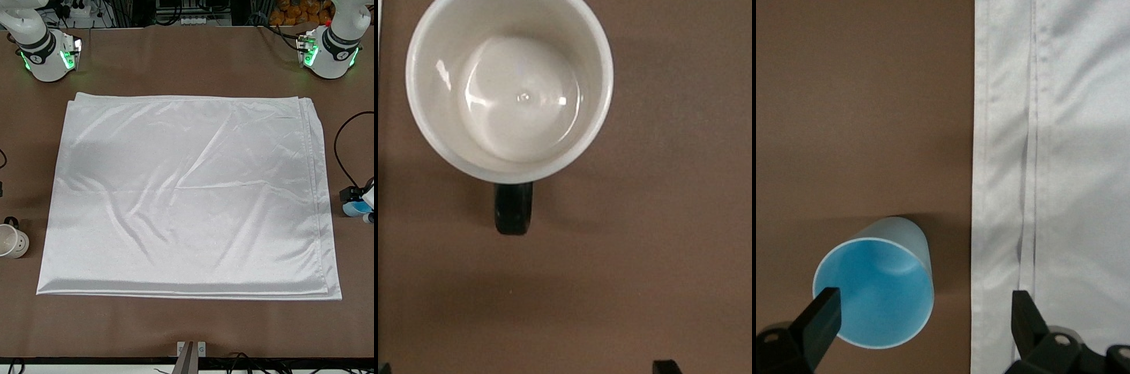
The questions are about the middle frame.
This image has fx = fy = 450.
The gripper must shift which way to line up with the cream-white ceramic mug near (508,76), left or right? left
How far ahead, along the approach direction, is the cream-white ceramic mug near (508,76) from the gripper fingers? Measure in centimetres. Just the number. 13.5
